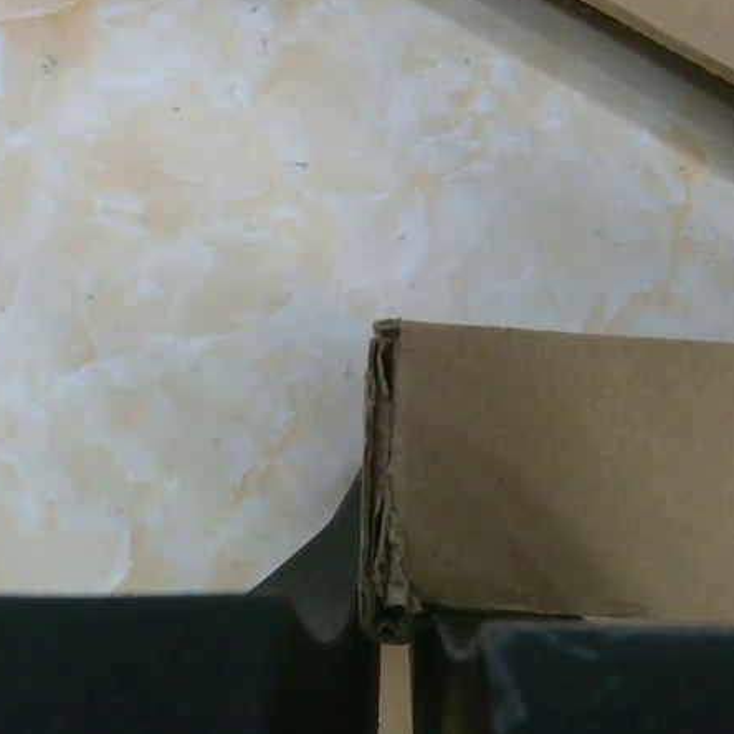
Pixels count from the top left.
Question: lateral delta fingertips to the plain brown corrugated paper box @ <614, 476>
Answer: Estimate: 0.022m right.

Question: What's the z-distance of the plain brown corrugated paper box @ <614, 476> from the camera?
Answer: It's about 0.072m away.

